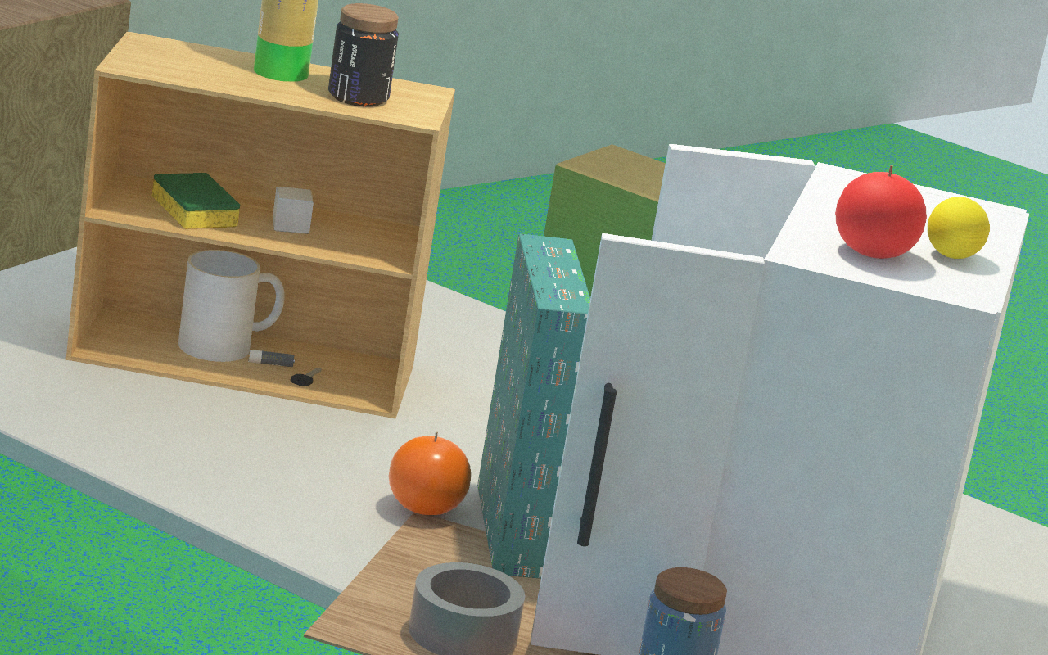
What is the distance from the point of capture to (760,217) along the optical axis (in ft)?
8.990

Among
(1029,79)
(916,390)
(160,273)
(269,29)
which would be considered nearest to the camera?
(916,390)

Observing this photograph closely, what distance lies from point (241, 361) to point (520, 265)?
0.472 meters

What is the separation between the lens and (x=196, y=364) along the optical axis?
3066mm

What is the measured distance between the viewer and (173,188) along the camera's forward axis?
9.896 feet

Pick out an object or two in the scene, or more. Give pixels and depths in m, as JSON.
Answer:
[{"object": "ball", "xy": [958, 228], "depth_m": 2.496}, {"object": "key", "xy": [304, 377], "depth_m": 3.070}]

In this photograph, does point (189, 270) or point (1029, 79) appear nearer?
point (189, 270)

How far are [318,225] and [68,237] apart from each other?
2.276m

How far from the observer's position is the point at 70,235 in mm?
5246

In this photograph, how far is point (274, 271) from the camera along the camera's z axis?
3.140 meters

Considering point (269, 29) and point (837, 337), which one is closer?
point (837, 337)

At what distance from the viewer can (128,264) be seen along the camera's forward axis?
124.14 inches

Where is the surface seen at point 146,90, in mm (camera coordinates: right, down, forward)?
(-421, -264, 3074)

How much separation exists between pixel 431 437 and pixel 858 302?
1.813 ft

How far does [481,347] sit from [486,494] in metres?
0.456

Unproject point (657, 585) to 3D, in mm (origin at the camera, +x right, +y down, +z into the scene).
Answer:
(119, 230, 2461)

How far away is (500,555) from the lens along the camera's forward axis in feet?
8.886

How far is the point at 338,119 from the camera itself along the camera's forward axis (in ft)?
10.061
